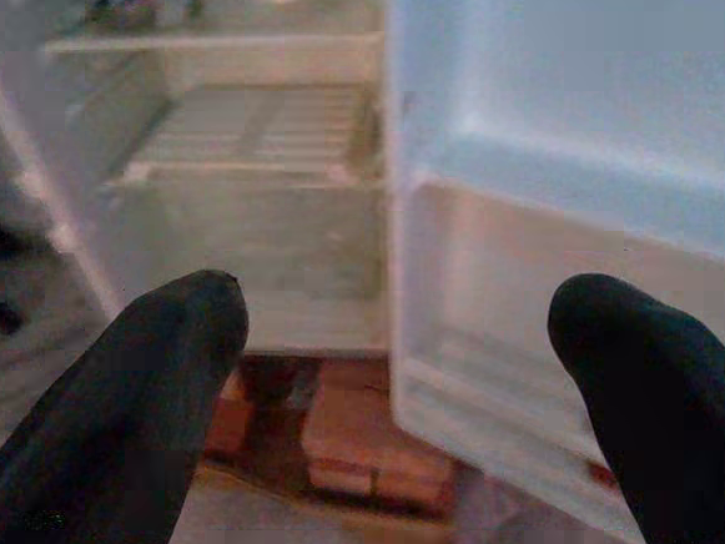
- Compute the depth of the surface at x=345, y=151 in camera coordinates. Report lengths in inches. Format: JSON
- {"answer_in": 25.5}
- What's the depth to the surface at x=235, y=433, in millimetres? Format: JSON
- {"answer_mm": 857}
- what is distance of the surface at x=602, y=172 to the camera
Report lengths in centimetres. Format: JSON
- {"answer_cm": 35.5}
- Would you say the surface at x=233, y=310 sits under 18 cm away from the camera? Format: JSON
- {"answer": true}
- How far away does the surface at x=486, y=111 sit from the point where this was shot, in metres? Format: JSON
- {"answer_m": 0.385}
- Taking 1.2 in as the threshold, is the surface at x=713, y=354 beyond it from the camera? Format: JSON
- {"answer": true}
